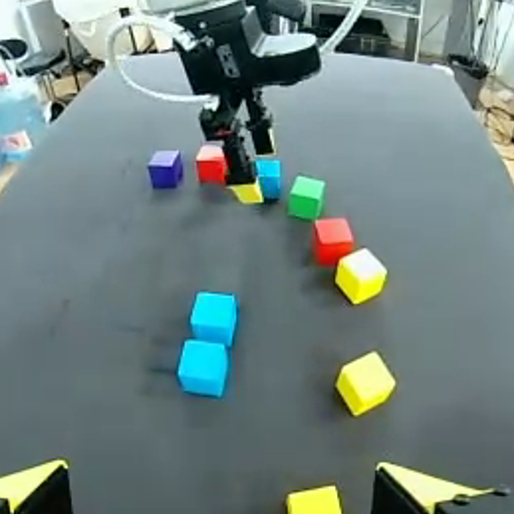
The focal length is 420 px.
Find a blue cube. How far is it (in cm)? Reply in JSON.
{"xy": [203, 366], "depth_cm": 30.5}
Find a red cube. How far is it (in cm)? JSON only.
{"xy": [334, 243], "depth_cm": 35.8}
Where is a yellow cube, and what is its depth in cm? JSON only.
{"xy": [362, 276], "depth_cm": 33.1}
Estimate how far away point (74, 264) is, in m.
0.411
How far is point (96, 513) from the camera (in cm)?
27.4
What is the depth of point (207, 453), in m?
0.294
